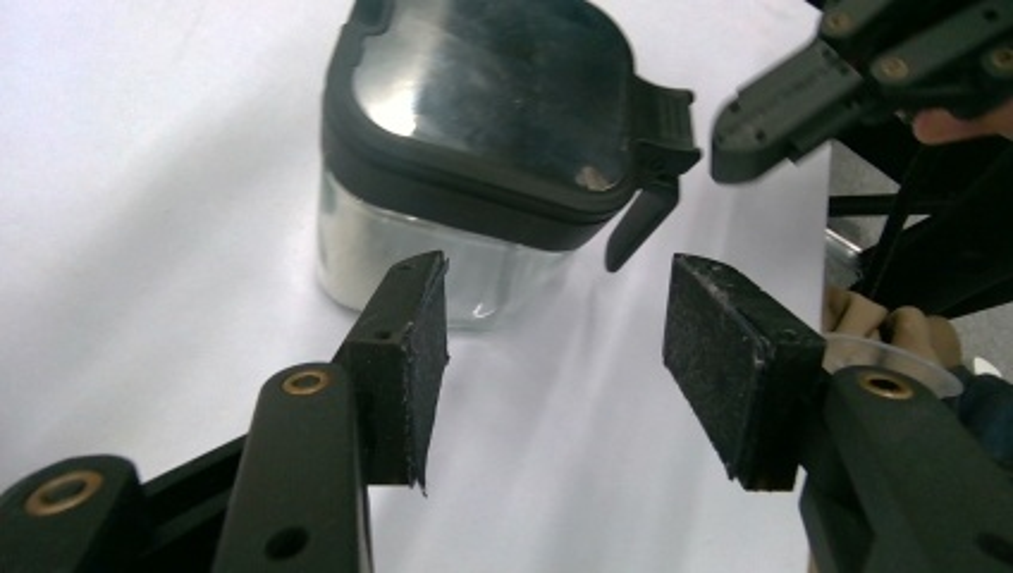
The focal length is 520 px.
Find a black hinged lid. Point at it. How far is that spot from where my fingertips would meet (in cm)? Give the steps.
Where the fingertips would meet: at (552, 295), depth ≈ 11.2 cm
Black hinged lid: at (500, 132), depth ≈ 11.4 cm
Forward = object depth − fingertip depth = 11.4 − 11.2 = 0.2 cm
Right of the fingertips ≈ -1.1 cm
Down from the fingertips ≈ -3.6 cm
Distance = √(forward² + right² + down²) = √(0.2² + (-1.1)² + (-3.6)²) = 3.8 cm
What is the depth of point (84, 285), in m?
0.153
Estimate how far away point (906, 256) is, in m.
0.427
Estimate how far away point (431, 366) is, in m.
0.091
